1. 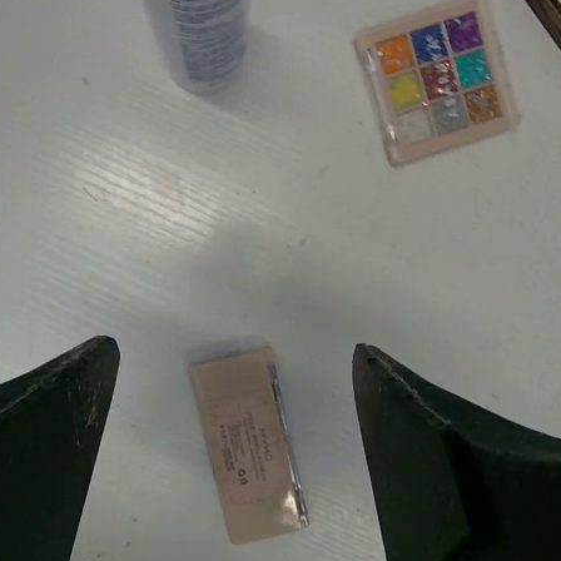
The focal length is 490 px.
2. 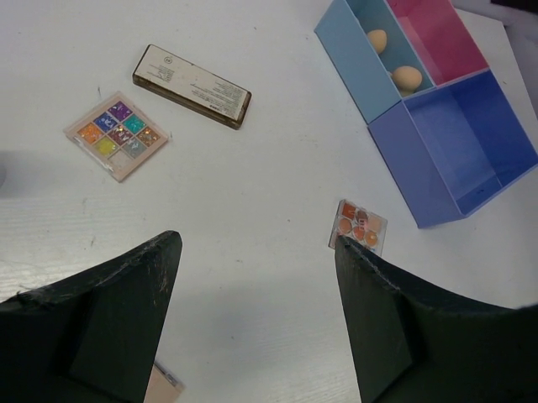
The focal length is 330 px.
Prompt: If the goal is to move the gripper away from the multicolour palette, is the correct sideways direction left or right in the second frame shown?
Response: right

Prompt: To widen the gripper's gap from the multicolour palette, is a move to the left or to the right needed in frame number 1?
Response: left

